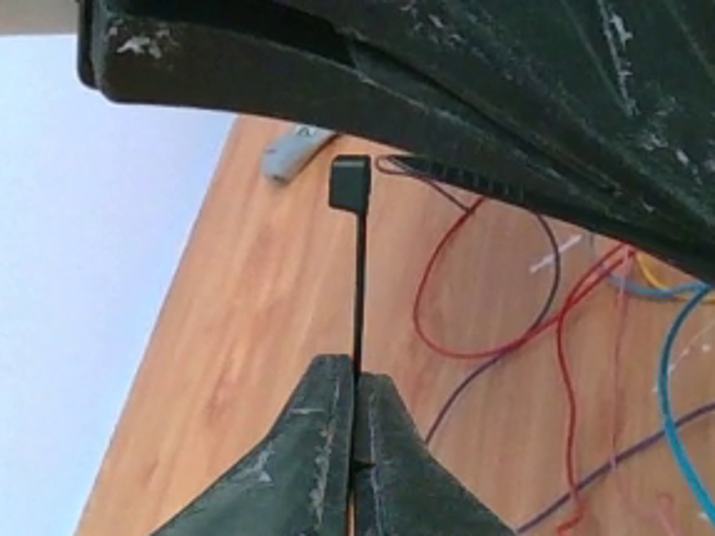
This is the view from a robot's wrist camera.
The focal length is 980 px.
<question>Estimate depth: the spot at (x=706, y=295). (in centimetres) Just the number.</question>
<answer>30.9</answer>
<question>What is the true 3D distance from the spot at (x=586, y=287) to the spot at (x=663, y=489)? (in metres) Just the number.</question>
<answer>0.094</answer>
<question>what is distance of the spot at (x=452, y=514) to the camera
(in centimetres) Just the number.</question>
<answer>8.8</answer>
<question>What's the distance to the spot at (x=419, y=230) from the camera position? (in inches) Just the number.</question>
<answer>19.2</answer>
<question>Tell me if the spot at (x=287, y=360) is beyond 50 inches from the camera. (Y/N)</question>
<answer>N</answer>
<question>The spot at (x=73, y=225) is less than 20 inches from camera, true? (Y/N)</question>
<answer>N</answer>
